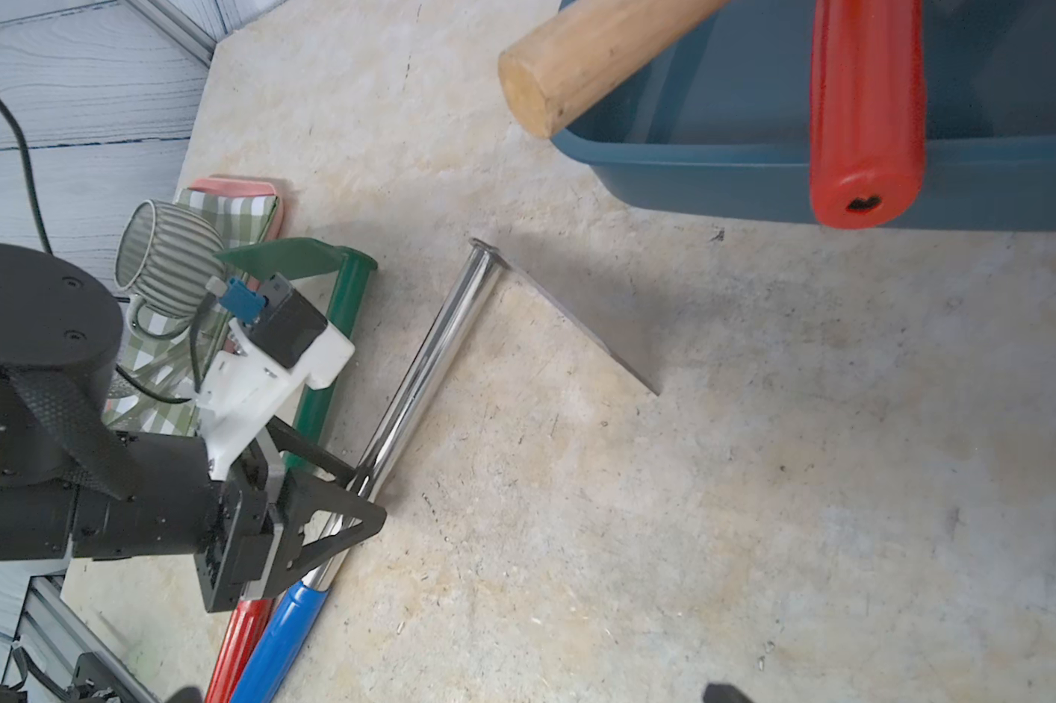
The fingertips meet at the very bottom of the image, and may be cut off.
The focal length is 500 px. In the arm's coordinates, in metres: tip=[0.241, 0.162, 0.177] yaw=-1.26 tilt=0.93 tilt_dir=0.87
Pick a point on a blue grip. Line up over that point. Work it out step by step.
Blue grip: at (301, 604)
Where the gripper would land: (674, 622)
Error right in the picture: about -0.223 m
Error up in the picture: about -0.002 m
Picture right, in the arm's axes = (cos(yaw), sin(yaw)) = (cos(-1.26), sin(-1.26)) = (0.306, -0.952)
Picture up, in the arm's axes = (-sin(yaw), cos(yaw)) = (0.952, 0.306)
Move = error right * picture right + error up * picture up = -0.223 * (0.306, -0.952) + (-0.002) * (0.952, 0.306) = (-0.070, 0.212) m
New position = tip + move = (0.241, 0.162) + (-0.070, 0.212) = (0.171, 0.374) m
Distance to move = sqrt((-0.070)^2 + 0.212^2) = 0.223 m
Already lined up (within 0.02 m)? 0.223 >= 0.02, so no
